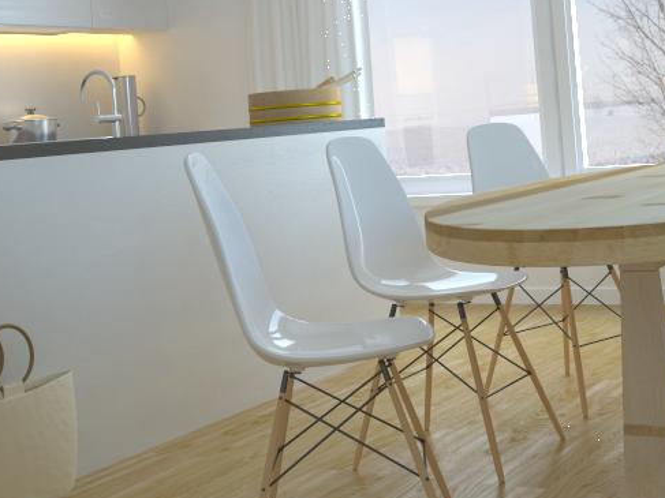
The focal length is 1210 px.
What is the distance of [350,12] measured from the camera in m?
6.12

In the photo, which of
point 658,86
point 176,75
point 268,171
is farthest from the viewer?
point 176,75

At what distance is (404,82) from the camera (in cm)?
620

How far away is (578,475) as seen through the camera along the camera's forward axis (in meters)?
3.13

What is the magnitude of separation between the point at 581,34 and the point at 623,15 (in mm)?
229

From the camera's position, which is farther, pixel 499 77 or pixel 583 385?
pixel 499 77

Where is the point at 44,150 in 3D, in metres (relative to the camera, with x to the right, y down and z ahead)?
(-0.81, -0.28, 3.45)

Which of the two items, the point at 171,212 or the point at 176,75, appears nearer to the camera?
the point at 171,212

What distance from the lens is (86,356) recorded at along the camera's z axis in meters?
3.60

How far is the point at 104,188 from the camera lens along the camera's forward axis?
3.65 meters

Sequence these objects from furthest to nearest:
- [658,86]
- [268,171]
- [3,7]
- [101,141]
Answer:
1. [3,7]
2. [658,86]
3. [268,171]
4. [101,141]

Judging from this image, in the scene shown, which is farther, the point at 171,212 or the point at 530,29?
the point at 530,29

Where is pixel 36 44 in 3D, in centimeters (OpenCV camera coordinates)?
(-160, -111, 659)

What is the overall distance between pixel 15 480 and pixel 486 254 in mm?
1566

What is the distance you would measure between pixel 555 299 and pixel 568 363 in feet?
5.11

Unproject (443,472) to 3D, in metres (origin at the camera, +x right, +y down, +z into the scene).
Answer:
(0.29, 0.58, 3.27)

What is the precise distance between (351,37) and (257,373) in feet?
7.92

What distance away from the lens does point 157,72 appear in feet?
22.9

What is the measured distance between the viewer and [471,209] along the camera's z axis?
8.71 ft

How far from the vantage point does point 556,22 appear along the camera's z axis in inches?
223

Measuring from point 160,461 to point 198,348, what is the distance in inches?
18.2

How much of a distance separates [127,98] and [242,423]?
3260mm

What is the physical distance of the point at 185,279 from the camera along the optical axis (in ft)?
13.0
